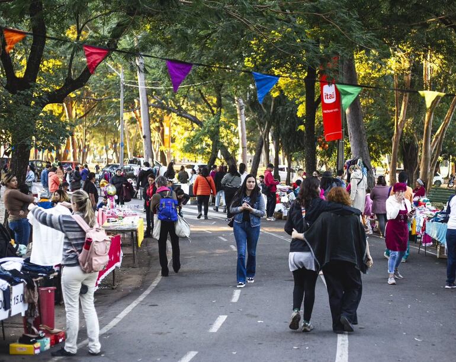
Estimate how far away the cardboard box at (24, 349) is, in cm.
753.9
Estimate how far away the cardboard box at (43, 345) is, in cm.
769.5
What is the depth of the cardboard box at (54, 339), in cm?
799.2
